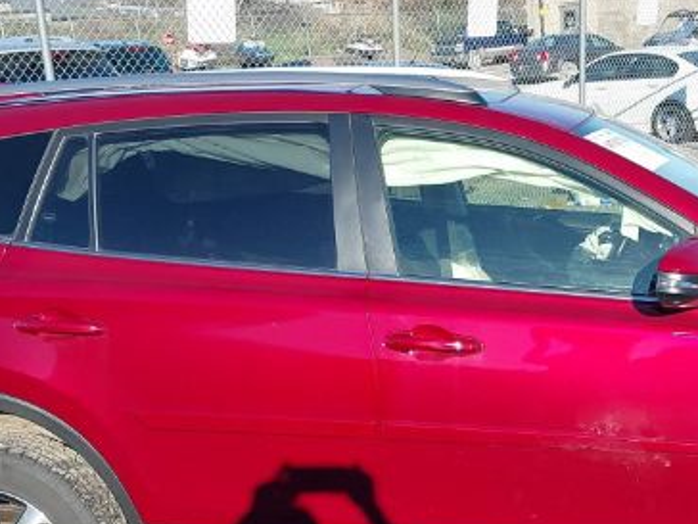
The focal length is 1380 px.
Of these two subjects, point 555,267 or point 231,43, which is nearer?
point 555,267

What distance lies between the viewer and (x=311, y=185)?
4.25 metres

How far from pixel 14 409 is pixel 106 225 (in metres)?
0.62

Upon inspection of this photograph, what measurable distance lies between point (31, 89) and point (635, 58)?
14422 mm

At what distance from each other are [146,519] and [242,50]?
7.34 m

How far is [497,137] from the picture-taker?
416 cm

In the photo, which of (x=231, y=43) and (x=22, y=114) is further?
(x=231, y=43)

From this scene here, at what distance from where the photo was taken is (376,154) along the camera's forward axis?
13.8 ft

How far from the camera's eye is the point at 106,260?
4.28 metres

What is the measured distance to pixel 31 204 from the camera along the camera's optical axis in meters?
4.40

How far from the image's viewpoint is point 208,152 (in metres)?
4.38

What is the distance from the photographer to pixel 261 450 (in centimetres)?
412

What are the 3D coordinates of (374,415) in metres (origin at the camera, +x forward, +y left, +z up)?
(4.00, -0.08, -0.45)

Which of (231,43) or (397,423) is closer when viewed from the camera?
(397,423)

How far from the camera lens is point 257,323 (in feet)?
13.4

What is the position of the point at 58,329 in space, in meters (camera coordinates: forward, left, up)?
(4.19, 0.86, -0.20)

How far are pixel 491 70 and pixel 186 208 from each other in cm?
1147

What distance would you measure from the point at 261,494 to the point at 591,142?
4.75 ft

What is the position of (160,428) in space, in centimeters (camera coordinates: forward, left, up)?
(418, 56, -50)

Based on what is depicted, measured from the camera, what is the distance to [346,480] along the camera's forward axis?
4082mm

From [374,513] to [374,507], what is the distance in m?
0.02
